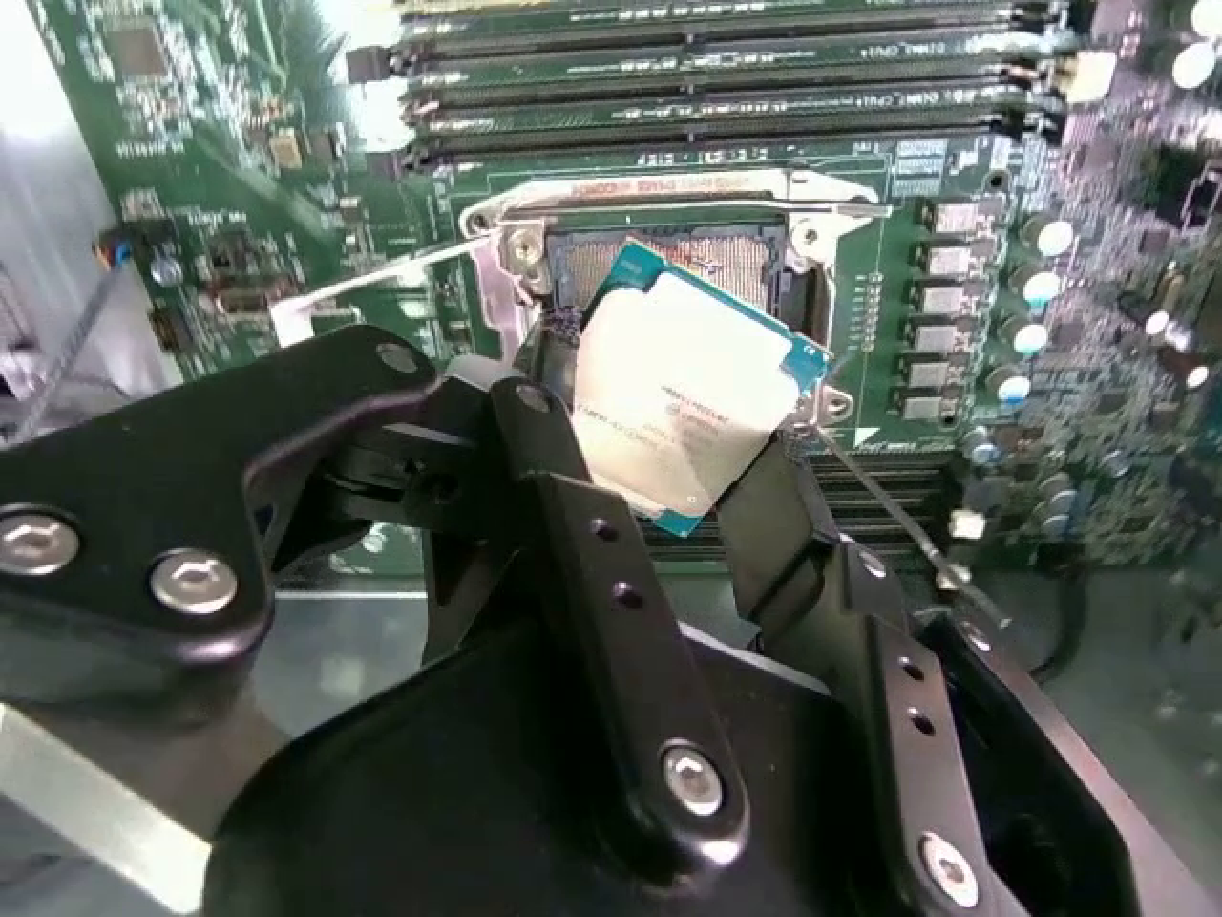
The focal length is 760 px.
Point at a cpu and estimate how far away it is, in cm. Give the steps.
Location: (688, 392)
Edge pixels: (579, 339), (761, 449)
Span in pixels = sqrt((761 - 579)**2 + (449 - 339)**2) = 213 px
Physical span ~ 4.5 cm
Depth = focal length * physical span / span in pixels = 760 * 4.5 / 213 = 16.1 cm
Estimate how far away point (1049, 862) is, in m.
0.090
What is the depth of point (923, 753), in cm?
8.2
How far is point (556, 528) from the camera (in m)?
0.086
